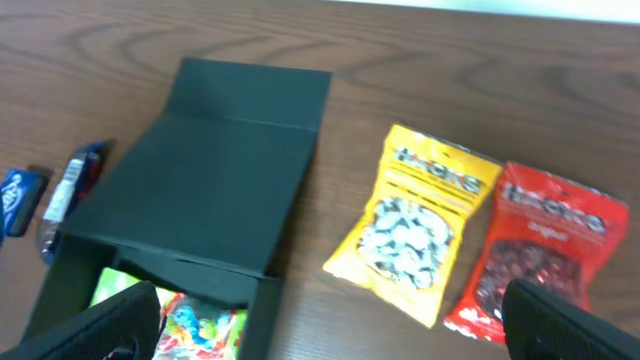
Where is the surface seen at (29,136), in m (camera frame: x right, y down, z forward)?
(-0.377, -0.057, 0.461)

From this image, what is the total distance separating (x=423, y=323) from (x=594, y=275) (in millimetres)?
166

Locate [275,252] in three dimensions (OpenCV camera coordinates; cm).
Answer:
(-4.6, 7.6, 37.2)

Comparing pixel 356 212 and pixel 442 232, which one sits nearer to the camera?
pixel 442 232

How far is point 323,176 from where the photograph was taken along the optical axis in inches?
15.26

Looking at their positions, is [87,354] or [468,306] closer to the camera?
[87,354]

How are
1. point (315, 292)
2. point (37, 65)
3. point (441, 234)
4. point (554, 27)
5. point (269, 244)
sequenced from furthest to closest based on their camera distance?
point (37, 65) → point (554, 27) → point (315, 292) → point (441, 234) → point (269, 244)

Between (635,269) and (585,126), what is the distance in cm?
14.5

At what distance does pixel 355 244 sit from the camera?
1.103 feet

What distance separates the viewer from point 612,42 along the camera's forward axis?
15.08 inches

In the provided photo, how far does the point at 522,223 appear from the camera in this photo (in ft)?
1.043

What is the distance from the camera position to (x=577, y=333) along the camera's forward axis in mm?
67

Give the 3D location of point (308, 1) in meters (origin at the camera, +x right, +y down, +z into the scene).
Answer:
(-0.015, -0.233, 0.459)

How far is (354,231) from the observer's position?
1.126 ft

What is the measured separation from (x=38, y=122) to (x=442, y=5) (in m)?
0.540

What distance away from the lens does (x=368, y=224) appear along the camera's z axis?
1.107 ft

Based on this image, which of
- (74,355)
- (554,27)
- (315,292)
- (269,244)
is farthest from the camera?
(554,27)

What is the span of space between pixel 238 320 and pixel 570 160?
36.7 cm

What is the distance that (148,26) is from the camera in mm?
485

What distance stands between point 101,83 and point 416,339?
49.1cm

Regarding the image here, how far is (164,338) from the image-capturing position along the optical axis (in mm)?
335

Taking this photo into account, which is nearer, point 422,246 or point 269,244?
point 269,244

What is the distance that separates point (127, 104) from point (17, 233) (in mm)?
194
